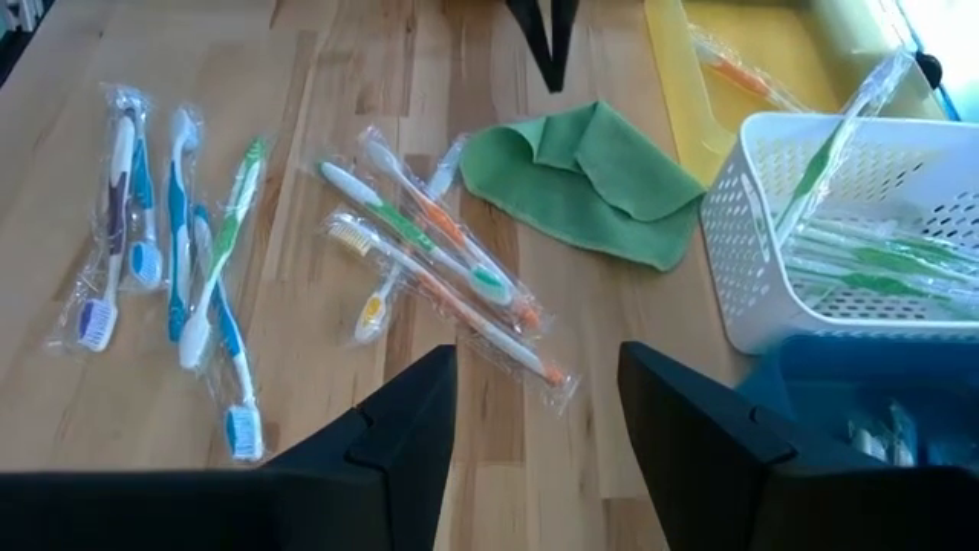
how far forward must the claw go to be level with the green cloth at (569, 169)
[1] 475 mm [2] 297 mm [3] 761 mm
[2]
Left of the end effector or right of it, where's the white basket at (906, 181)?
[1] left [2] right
[2]
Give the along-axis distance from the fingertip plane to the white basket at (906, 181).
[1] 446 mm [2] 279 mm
[2]
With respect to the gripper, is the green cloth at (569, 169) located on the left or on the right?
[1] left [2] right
[2]
